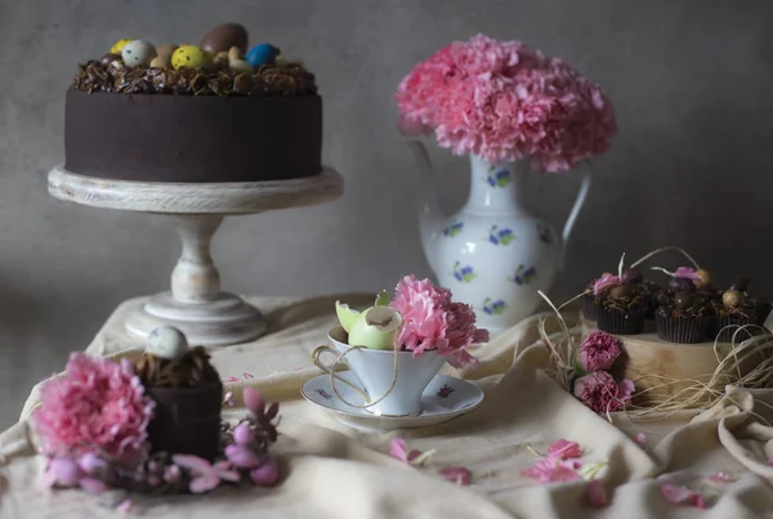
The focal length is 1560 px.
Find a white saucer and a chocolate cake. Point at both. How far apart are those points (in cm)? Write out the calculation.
White saucer: at (432, 399), depth: about 121.4 cm
Chocolate cake: at (193, 112), depth: about 135.8 cm
Offset in the image plane: about 31.2 cm
Depth offset = 135.8 - 121.4 = 14.4 cm
Straight-line distance = sqrt(offset in the image plane^2 + depth offset^2) = sqrt(31.2^2 + 14.4^2) = 34.4 cm
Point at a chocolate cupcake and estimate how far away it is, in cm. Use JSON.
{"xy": [182, 396], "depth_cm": 105.0}
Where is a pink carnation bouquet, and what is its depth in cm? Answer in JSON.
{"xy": [506, 104], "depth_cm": 140.9}
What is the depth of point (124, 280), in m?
1.767
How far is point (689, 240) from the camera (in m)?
1.741
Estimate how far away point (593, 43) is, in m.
1.699
